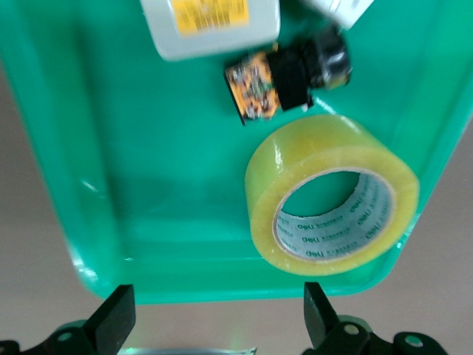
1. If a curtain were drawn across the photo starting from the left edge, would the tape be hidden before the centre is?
No
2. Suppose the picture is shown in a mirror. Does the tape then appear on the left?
Yes
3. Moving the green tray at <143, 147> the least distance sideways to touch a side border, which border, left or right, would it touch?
Left
